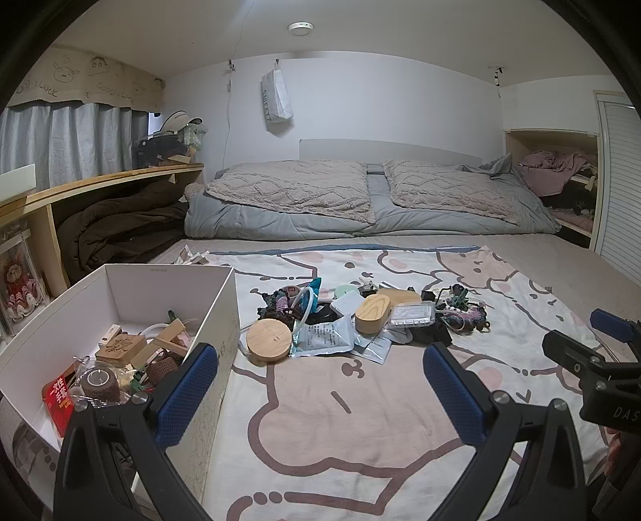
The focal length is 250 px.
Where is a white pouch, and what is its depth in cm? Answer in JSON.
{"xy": [277, 106], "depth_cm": 100.2}
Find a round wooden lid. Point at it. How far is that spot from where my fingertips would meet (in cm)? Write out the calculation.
Where the fingertips would meet: at (317, 339), depth ≈ 13.1 cm
Round wooden lid: at (268, 337), depth ≈ 34.3 cm
Forward = object depth - fingertip depth = 34.3 - 13.1 = 21.2 cm
Right of the fingertips ≈ -7.1 cm
Down from the fingertips ≈ 5.4 cm
Total distance = √(forward² + right² + down²) = √(21.2² + (-7.1)² + 5.4²) = 23.0 cm
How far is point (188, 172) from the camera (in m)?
1.089
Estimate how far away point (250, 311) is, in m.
0.446
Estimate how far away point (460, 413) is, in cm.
6.7
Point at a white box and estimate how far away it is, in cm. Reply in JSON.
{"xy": [134, 297], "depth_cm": 34.0}
